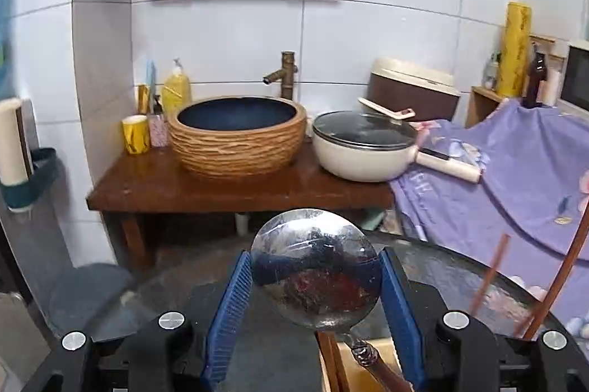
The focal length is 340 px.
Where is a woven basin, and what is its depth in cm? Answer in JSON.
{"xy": [237, 138], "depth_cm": 76.8}
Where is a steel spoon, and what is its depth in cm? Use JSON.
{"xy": [316, 277], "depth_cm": 11.4}
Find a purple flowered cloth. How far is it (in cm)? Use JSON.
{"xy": [545, 187], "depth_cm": 79.6}
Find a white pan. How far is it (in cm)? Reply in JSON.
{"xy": [361, 149], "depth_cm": 80.9}
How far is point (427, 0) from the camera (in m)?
1.108
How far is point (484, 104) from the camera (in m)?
1.221
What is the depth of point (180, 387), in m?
0.063
